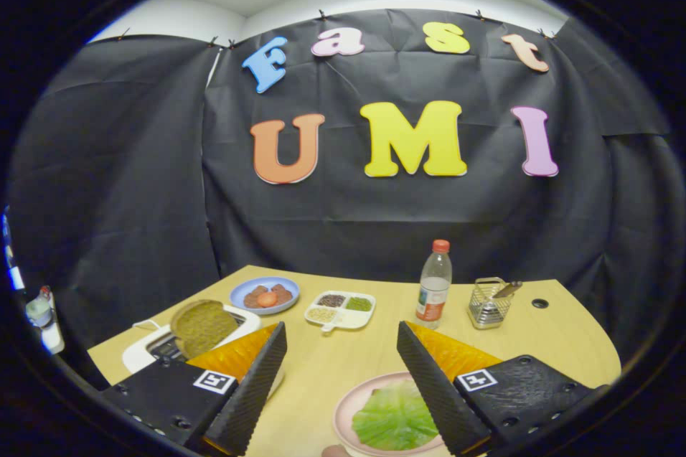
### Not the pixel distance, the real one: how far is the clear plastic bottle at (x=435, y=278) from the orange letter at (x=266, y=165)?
31.5 inches.

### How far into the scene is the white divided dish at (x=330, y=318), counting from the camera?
19.7 inches.

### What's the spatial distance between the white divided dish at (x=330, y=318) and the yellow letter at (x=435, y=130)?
29.8 inches.

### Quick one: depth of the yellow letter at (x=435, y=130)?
28.0 inches.

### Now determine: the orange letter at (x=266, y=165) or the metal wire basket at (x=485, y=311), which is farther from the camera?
The orange letter.

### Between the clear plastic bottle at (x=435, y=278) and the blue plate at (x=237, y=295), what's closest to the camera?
The clear plastic bottle.

